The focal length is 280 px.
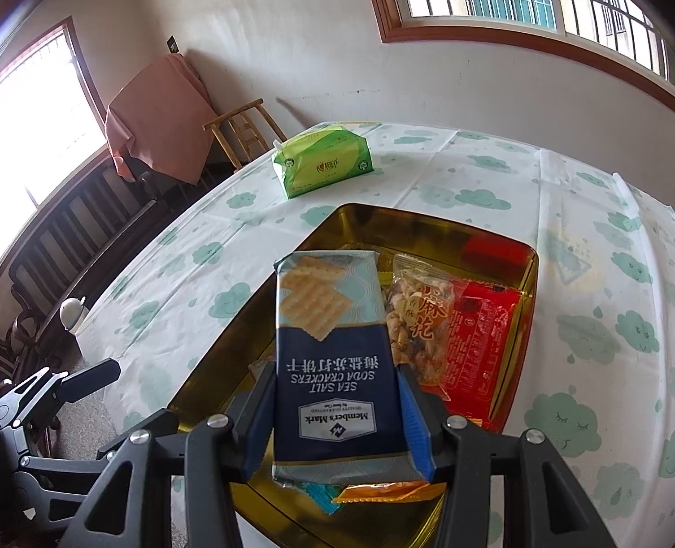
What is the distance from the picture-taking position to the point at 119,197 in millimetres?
1840

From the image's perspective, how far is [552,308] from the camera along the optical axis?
17.8 centimetres

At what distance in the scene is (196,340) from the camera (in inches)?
9.59

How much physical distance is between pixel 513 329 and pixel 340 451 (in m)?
0.149

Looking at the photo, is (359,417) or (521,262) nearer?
(359,417)

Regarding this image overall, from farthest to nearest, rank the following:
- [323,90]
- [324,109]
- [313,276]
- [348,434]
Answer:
[324,109], [323,90], [313,276], [348,434]

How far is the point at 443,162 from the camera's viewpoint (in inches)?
14.77

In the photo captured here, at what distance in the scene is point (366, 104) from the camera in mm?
1194

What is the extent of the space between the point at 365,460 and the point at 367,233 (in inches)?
8.07

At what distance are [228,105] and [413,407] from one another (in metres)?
2.293

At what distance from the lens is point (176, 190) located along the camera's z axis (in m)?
1.942

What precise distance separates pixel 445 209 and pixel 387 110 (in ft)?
3.703

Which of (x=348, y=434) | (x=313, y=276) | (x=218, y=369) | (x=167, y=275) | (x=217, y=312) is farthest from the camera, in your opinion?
(x=167, y=275)

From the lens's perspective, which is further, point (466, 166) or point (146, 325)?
point (466, 166)

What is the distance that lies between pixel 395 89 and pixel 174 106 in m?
1.624

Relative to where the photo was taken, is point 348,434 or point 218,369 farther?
point 218,369

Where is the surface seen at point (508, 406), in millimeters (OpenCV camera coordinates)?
(83, 62, 103)

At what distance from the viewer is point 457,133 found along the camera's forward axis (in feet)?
1.494

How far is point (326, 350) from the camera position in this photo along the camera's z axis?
0.378ft

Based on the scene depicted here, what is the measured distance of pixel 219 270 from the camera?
12.28 inches

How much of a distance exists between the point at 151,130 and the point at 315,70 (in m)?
1.262

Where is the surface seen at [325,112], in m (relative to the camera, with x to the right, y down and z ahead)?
(-0.064, -0.915, 1.359)

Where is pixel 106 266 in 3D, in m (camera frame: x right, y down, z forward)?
(-1.733, -0.097, 1.537)
